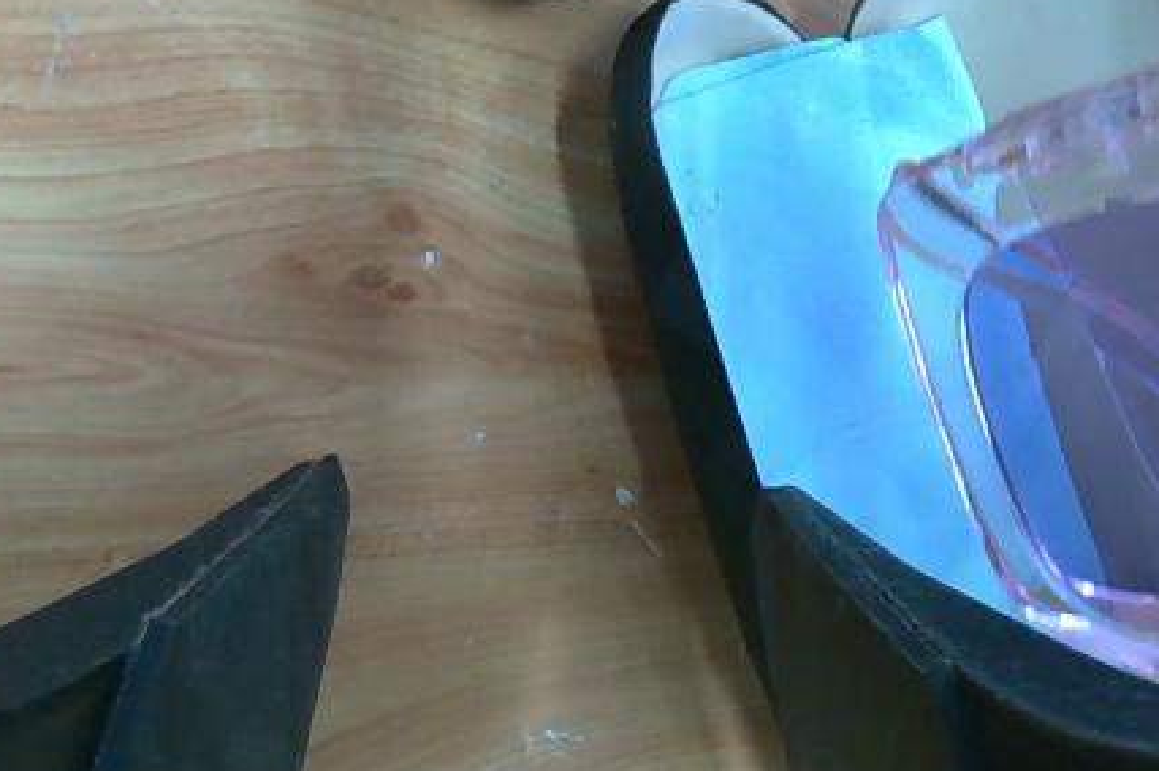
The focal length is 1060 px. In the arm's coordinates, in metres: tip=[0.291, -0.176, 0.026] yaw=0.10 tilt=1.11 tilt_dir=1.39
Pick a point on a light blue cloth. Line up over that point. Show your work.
Light blue cloth: at (785, 142)
Where the gripper would land: (483, 505)
Gap right in the image ≈ 0.040 m
Gap up in the image ≈ 0.059 m
Image right, in the arm's axes = (cos(yaw), sin(yaw)) = (cos(0.10), sin(0.10)) = (0.995, 0.100)
Image up, in the arm's axes = (-sin(yaw), cos(yaw)) = (-0.100, 0.995)
Move = gap right × image right + gap up × image up = 0.040 × (0.995, 0.100) + 0.059 × (-0.100, 0.995) = (0.034, 0.063) m
Goal = tip + move = (0.291, -0.176) + (0.034, 0.063) = (0.325, -0.113) m
Length of the move = √(0.034² + 0.063²) = 0.072 m
Lined up to begin with (within 0.02 m)? 0.072 ≥ 0.02, so no
